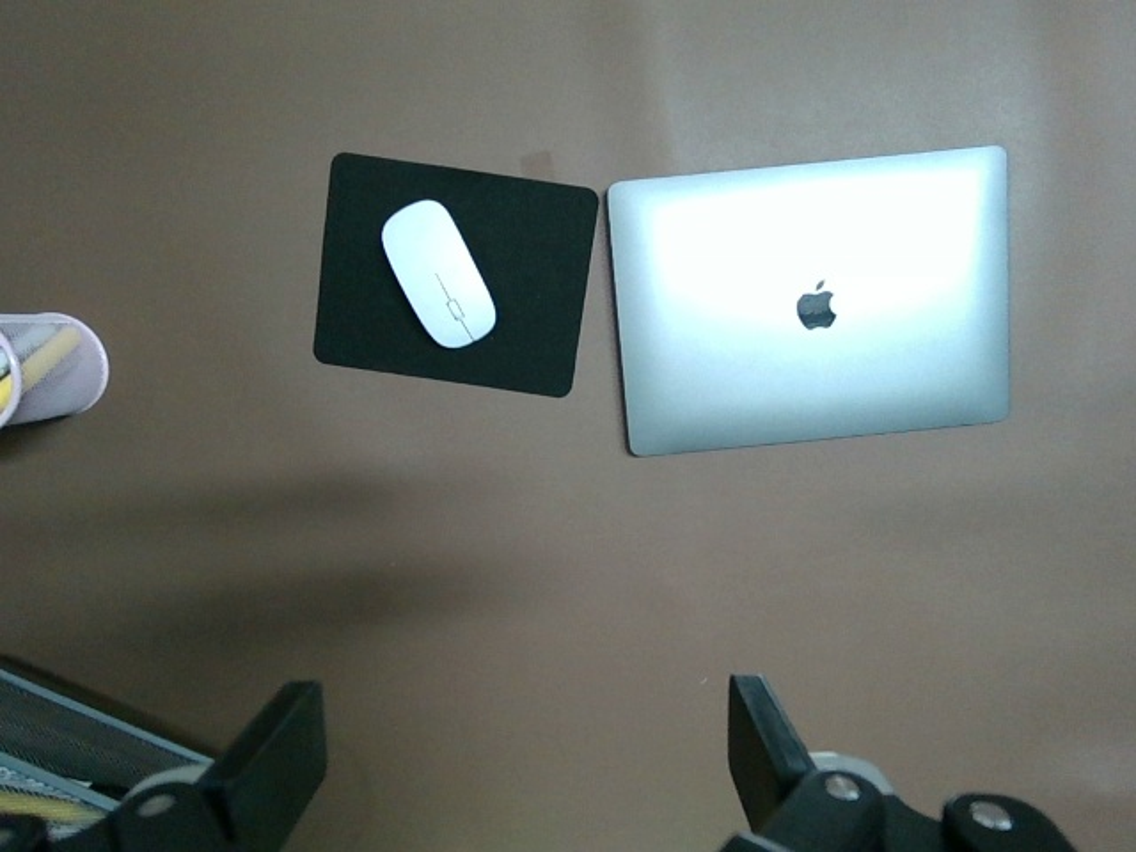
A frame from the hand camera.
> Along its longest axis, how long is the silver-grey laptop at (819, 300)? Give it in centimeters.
30.2 centimeters
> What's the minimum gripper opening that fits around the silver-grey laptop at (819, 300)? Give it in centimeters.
20.9 centimeters
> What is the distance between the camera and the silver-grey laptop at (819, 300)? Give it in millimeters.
529 millimeters
